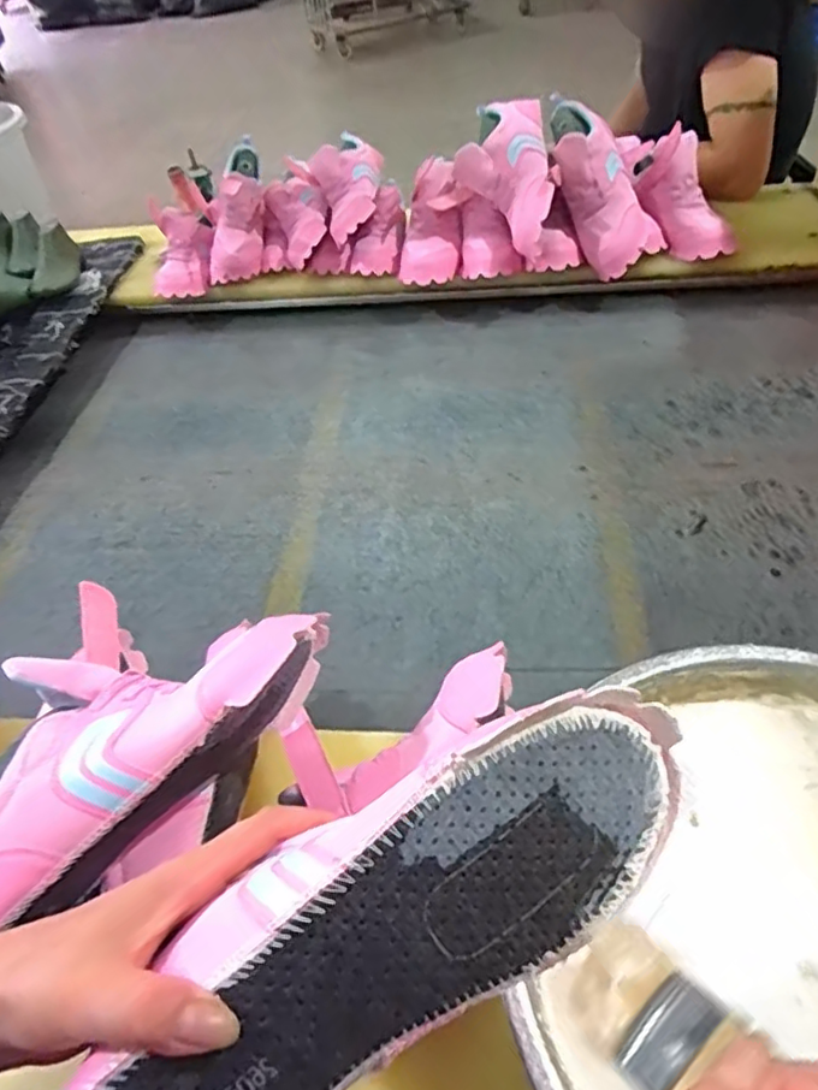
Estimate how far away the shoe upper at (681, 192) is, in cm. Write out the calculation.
Endpoints: (675, 125), (725, 255)
True size ≈ 20.8 cm
Size in the image = sqrt((725 - 675)^2 + (255 - 125)^2) = 139 px
Focal length ≈ 700 px
Distance from the camera = focal length * true size / size in the image = 700 * 20.8 / 139 = 104.7 cm
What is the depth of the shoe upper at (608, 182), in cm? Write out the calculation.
Endpoints: (551, 102), (633, 265)
True size ≈ 27.1 cm
Size in the image = sqrt((633 - 551)^2 + (265 - 102)^2) = 182 px
Distance from the camera = focal length * true size / size in the image = 700 * 27.1 / 182 = 104.2 cm
